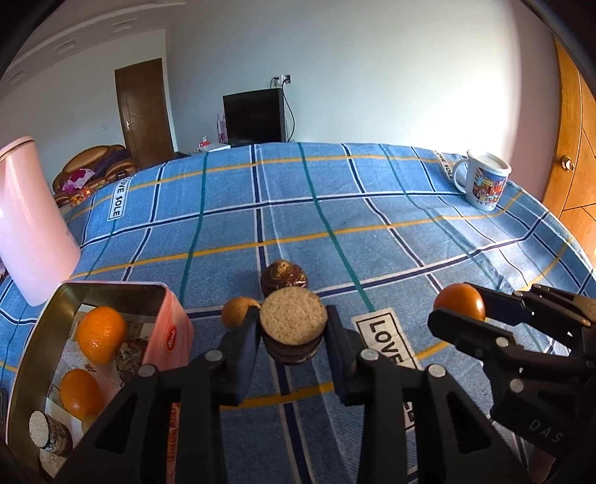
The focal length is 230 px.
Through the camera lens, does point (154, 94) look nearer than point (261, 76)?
No

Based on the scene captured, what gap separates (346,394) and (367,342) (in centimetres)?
9.1

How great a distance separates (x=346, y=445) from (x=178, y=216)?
1.019 feet

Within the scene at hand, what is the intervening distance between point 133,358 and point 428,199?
0.427 metres

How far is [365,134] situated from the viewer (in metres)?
1.149

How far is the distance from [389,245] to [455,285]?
0.128 meters

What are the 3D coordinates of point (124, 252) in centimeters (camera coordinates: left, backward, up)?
(21.4, -23.6, 0.2)

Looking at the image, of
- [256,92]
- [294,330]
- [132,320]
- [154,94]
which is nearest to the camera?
[294,330]

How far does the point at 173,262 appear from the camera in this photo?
220 mm

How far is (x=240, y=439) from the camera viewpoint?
98 mm

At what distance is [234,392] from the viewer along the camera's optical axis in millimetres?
63

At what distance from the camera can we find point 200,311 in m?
0.174

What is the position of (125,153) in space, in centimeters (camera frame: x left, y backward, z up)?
(240.7, -240.4, 146.6)

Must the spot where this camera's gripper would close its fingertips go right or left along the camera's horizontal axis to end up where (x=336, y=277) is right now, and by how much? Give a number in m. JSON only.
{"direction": "right", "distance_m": 0.040}

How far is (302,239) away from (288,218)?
4.5cm

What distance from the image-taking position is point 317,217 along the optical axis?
0.280m

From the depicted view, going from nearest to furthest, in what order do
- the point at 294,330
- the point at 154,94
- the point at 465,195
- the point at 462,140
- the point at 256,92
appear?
the point at 294,330, the point at 465,195, the point at 462,140, the point at 256,92, the point at 154,94

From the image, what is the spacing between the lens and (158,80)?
257.6 cm

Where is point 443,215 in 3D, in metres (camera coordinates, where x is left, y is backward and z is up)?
(-0.225, -0.279, 0.059)

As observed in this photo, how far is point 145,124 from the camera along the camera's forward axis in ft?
9.457

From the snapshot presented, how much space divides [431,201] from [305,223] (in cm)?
22.7

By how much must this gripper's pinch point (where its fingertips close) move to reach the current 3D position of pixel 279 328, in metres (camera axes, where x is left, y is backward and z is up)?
(0.005, 0.030, 0.001)

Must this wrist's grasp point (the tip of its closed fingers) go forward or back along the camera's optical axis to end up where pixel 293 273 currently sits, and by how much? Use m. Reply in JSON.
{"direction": "forward", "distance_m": 0.048}

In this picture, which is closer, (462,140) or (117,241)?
(117,241)

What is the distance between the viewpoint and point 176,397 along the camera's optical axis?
0.062m

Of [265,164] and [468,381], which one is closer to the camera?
[468,381]

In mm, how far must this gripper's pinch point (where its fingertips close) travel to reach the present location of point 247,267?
95
